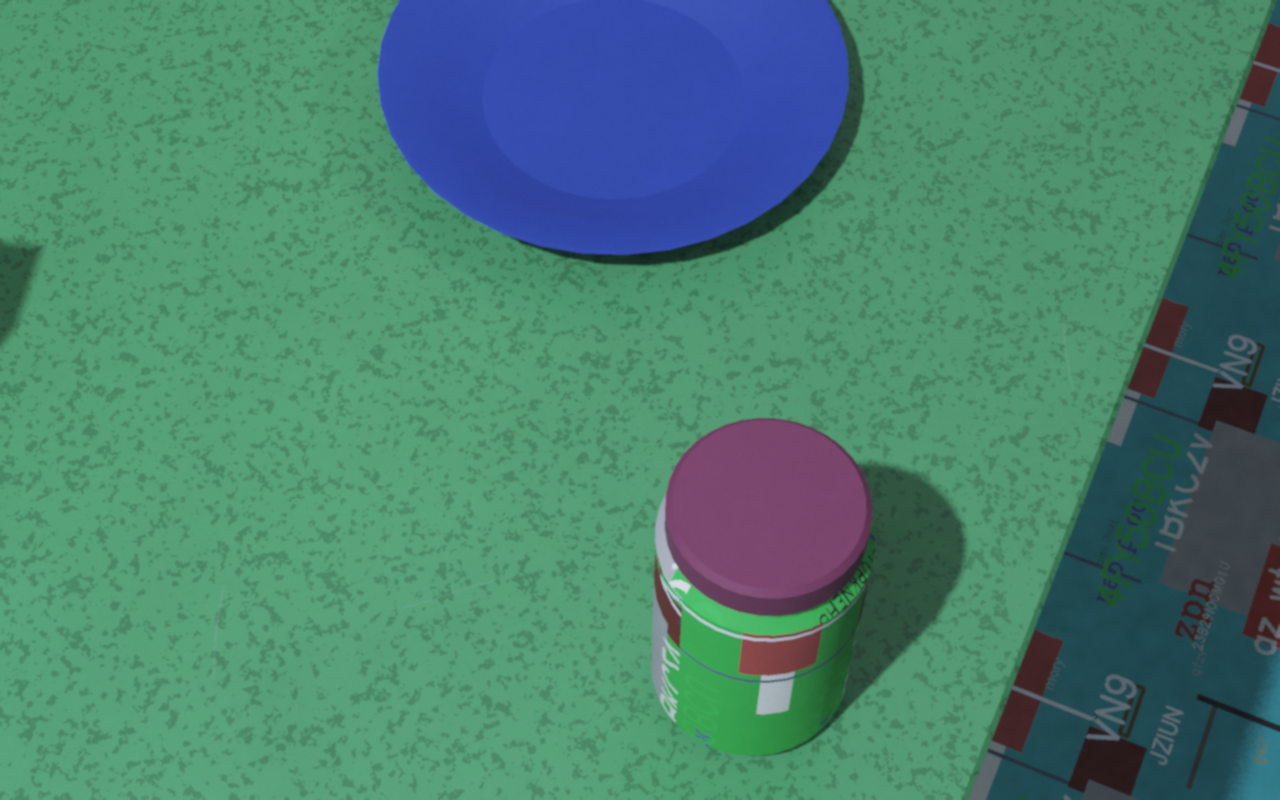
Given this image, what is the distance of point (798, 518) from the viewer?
602mm

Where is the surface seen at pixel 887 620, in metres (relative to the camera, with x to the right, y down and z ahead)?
(0.083, 0.074, 0.712)

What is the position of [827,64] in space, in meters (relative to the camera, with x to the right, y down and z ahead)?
(0.073, -0.130, 0.818)

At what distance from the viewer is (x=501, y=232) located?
77.0cm

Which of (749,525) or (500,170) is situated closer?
(749,525)

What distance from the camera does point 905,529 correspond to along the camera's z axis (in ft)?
2.397

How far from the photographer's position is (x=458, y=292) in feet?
2.567

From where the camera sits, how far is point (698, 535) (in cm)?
59.9

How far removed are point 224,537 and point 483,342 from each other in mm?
118

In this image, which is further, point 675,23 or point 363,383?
point 675,23

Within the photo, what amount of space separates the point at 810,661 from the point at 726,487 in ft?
0.202

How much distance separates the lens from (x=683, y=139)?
32.18 inches

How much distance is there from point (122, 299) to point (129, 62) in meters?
0.116

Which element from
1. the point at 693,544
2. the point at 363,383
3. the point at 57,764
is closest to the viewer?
the point at 693,544

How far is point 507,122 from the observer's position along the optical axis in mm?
821

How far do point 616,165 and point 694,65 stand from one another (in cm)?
5.9

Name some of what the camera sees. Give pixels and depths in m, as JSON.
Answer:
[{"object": "jar", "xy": [759, 584], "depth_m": 0.591}]

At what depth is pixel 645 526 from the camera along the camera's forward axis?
28.75 inches
